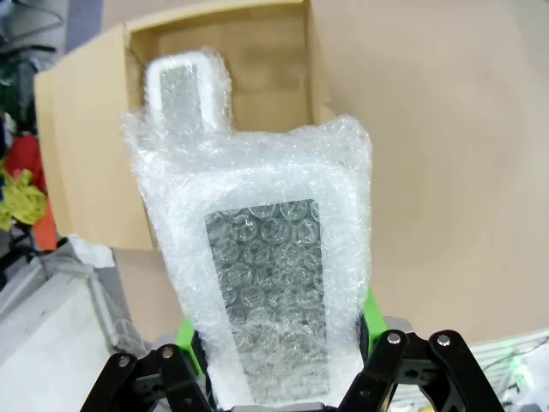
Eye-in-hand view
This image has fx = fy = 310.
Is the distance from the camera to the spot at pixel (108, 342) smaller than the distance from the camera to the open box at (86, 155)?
no
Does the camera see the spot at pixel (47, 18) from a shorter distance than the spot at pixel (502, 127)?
no
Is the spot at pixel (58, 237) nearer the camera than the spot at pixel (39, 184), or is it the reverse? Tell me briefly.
The spot at pixel (39, 184).
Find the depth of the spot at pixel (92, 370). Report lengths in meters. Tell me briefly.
About 1.378 m from the camera.
